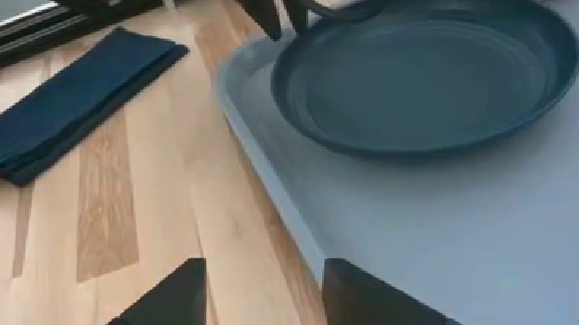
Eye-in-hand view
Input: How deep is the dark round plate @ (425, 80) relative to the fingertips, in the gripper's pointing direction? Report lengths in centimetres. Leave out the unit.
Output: 26.3
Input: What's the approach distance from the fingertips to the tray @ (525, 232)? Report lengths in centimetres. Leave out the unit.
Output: 13.5
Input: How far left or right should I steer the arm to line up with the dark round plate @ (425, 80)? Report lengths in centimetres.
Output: right by 13.9
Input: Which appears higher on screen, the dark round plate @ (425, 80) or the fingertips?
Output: the dark round plate @ (425, 80)
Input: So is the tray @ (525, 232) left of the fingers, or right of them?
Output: right
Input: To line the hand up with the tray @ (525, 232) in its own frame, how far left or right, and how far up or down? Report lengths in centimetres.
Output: right by 15.2, down by 5.2
